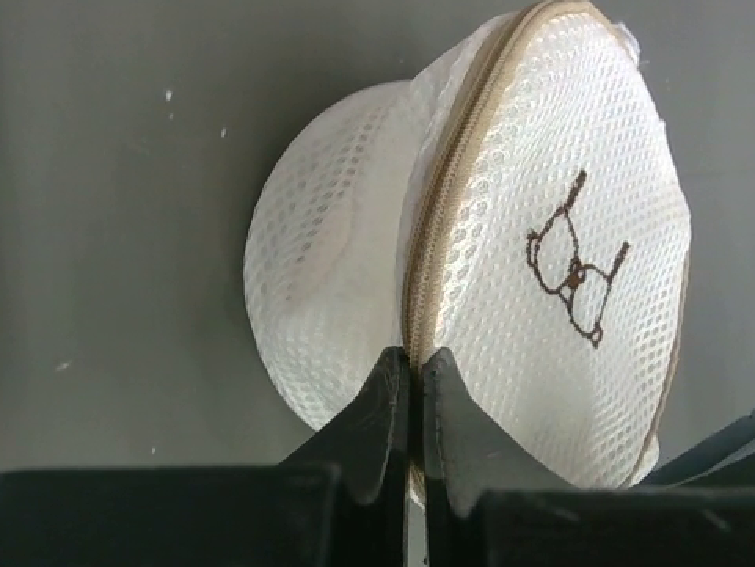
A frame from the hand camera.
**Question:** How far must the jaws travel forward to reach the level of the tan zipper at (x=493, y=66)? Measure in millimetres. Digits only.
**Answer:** 48

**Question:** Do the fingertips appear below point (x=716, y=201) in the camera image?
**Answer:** yes

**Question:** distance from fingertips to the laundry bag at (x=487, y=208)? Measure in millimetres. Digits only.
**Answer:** 41

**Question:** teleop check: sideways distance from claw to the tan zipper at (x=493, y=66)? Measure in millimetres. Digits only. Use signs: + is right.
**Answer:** 17

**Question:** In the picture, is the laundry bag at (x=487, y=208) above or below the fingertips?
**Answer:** above

